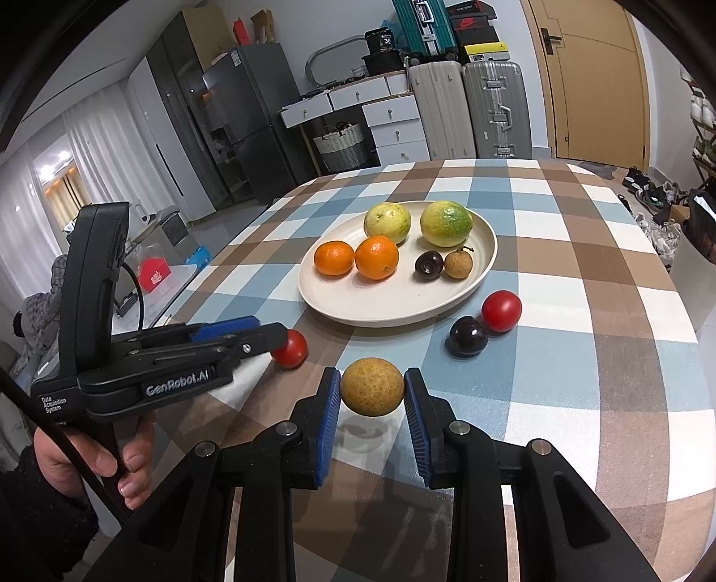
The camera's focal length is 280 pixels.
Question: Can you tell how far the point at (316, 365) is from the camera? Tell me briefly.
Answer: Close to 218 millimetres.

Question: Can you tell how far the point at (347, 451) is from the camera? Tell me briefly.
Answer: Close to 160 millimetres.

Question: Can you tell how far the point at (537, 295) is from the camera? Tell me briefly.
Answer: Close to 203 millimetres.

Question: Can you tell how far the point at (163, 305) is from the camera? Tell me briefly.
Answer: Close to 656 millimetres.

